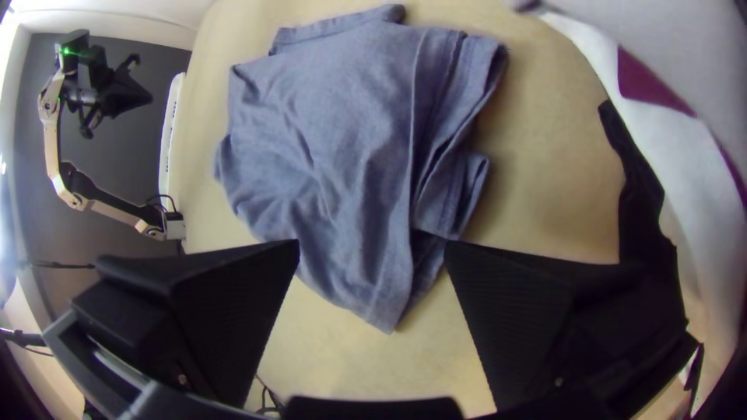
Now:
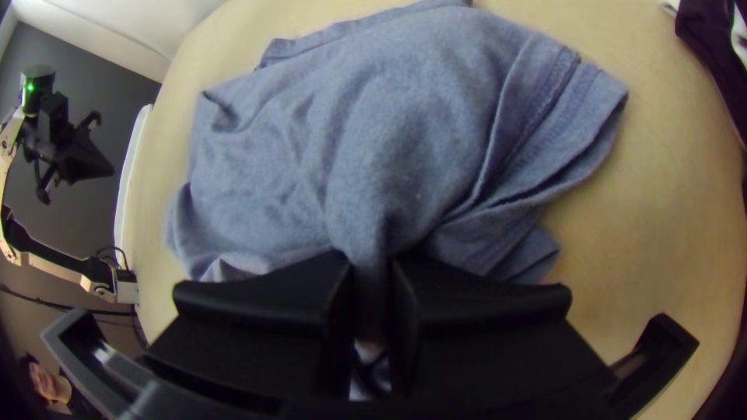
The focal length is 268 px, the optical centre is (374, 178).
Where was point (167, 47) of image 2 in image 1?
[190, 20]
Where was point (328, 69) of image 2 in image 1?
[295, 51]
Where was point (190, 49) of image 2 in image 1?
[214, 24]
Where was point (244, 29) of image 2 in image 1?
[254, 12]
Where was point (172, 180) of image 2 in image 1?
[214, 131]
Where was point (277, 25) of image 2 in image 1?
[274, 12]
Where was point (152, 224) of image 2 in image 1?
[197, 167]
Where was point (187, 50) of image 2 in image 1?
[211, 26]
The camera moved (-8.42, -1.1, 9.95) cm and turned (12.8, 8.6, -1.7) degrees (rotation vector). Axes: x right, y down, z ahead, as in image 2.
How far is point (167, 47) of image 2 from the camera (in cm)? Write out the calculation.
Same point in image 1: (190, 20)
Lens distortion: too large to triangulate
Depth ≈ 70.8 cm
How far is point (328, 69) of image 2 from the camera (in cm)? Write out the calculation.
Same point in image 1: (295, 51)
Lens distortion: too large to triangulate
Depth ≈ 14.3 cm
